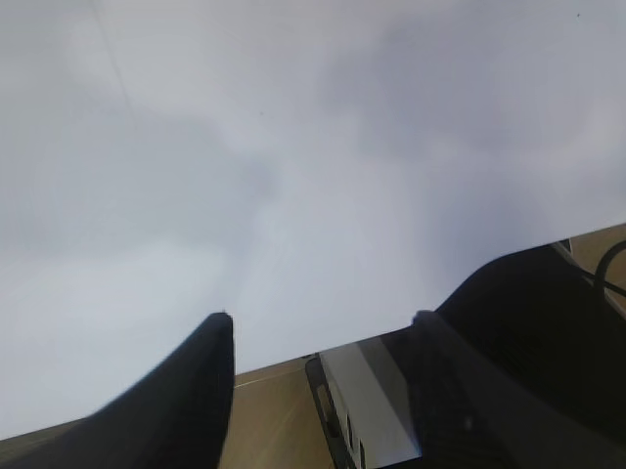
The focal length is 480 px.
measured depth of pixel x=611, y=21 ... 9.5 inches.
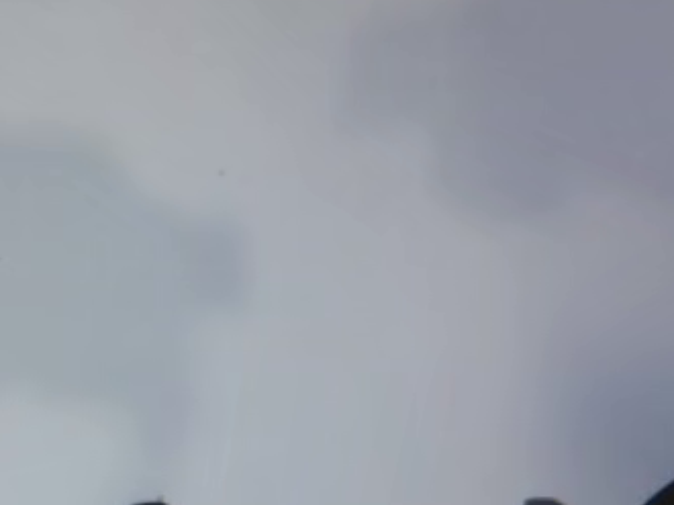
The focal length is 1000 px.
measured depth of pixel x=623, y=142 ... 9.9 inches.
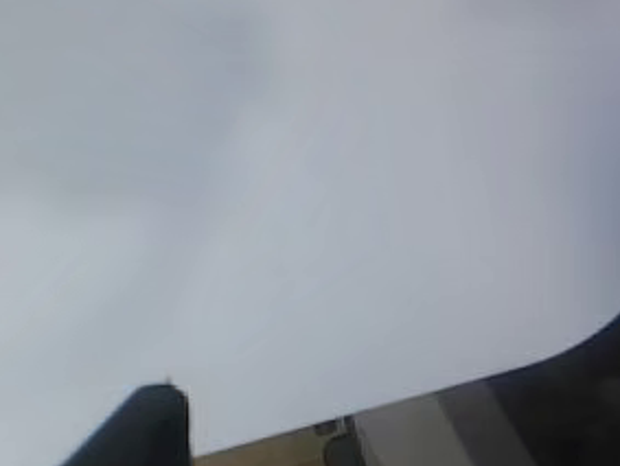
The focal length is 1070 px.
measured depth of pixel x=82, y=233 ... 9.4 inches.
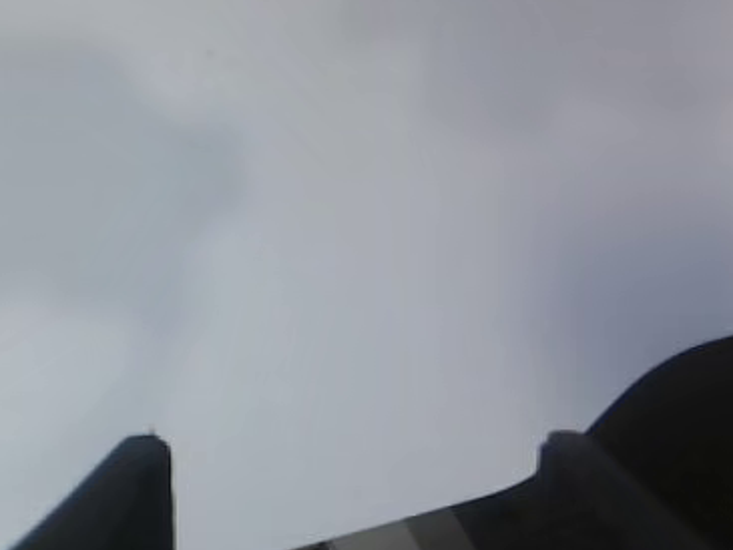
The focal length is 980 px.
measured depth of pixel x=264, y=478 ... 10.0 inches.
